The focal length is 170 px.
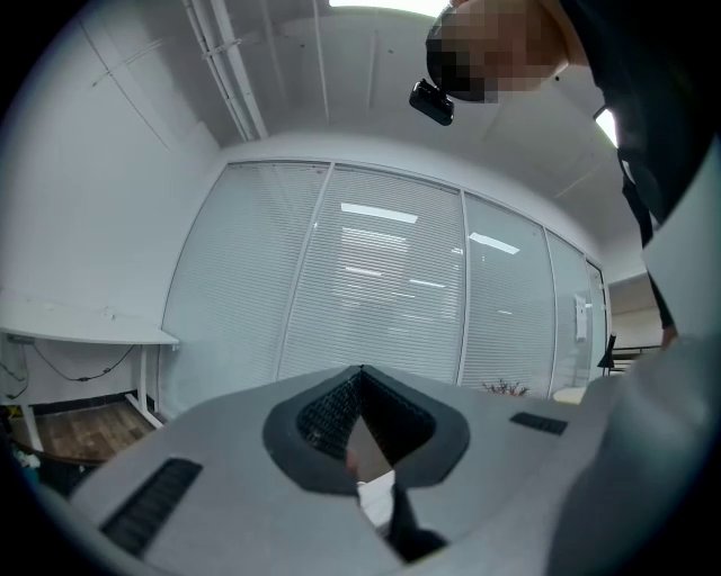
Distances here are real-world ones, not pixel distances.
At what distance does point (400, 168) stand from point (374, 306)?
3.670ft

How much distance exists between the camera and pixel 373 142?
1.256m

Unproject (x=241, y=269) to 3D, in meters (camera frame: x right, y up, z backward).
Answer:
(-0.770, 0.101, -0.968)

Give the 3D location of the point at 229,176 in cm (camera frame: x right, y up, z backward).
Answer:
(-117.4, 97.9, -113.7)

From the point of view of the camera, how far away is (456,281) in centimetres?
100.9

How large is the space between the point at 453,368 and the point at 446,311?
355mm

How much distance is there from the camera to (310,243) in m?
1.022

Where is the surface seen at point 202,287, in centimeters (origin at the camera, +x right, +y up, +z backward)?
(-109.6, -1.7, -92.5)

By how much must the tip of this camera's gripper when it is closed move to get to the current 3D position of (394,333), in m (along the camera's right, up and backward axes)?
(0.185, -0.221, -0.816)

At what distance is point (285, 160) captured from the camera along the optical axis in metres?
1.154

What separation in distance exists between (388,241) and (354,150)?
91.3 centimetres

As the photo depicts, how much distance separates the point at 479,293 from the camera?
3.271 ft

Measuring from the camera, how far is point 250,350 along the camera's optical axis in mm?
867

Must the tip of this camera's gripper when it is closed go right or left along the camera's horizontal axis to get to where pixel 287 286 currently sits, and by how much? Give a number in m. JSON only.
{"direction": "left", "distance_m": 0.439}

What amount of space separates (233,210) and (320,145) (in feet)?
2.989

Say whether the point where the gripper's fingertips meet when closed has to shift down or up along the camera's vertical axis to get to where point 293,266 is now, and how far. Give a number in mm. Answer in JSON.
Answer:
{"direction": "up", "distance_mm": 169}

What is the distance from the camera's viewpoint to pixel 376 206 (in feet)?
3.615

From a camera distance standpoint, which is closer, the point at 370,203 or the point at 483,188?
the point at 370,203

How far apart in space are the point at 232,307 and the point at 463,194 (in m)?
1.884

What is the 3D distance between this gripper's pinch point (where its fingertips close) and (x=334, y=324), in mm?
846

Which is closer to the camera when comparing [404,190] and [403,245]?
[403,245]

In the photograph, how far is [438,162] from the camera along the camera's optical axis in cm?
124.8

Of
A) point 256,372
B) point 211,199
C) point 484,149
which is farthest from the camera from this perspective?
point 484,149

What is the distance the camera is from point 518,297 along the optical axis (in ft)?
3.309

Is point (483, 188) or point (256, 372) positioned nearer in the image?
point (256, 372)

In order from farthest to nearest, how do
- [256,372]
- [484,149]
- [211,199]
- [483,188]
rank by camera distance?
[484,149], [483,188], [211,199], [256,372]

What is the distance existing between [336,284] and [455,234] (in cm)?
89.4
